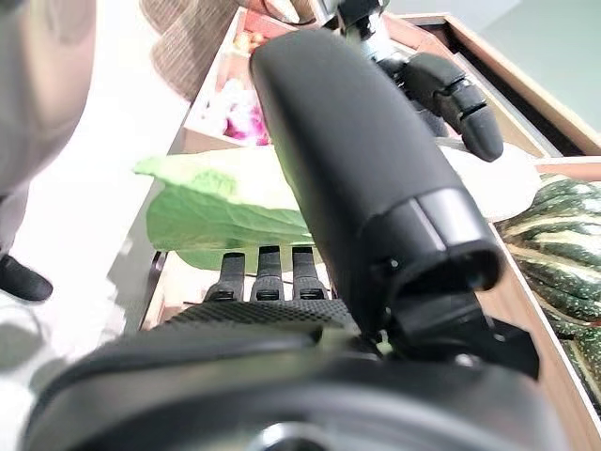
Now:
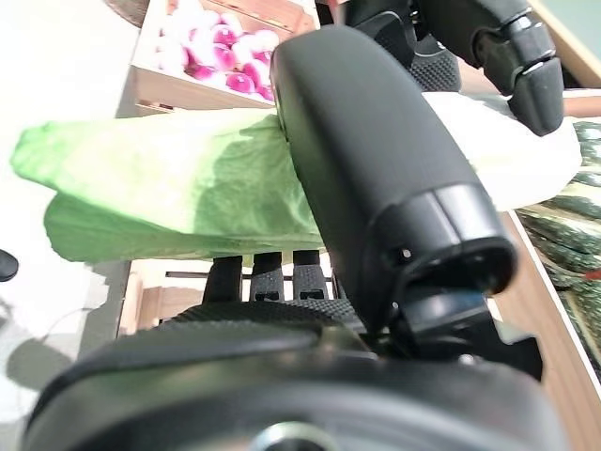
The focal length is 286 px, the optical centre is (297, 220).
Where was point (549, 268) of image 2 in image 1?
[551, 314]
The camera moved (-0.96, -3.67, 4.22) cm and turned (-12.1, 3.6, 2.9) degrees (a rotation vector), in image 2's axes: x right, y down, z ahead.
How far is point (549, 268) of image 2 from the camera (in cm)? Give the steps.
Match in image 1: (551, 314)
Lens distortion: small
Corrected for the turn = (551, 314) rotated by (12.1, -3.6, -2.9) degrees = (514, 236)
Parallax in x = 514 - 549 = -35 px
Pixels from centre = 514 - 297 = 217 px
Depth = (focal length · move right - pixels from centre · move ahead) / parallax = (286 · (-0.96) - 217 · 4.22) / (-35) = (-274.56 - 915.74) / (-35) = -1190.3 / (-35) = 34.0 cm
